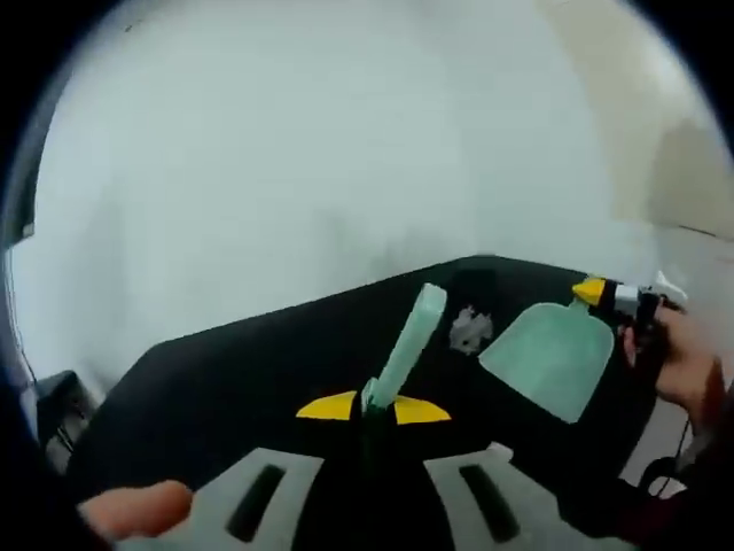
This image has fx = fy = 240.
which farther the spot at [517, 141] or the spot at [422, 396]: spot at [517, 141]
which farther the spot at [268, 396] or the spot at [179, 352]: spot at [179, 352]
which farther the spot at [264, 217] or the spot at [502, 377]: spot at [264, 217]
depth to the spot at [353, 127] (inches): 24.0
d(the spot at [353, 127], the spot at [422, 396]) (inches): 27.1
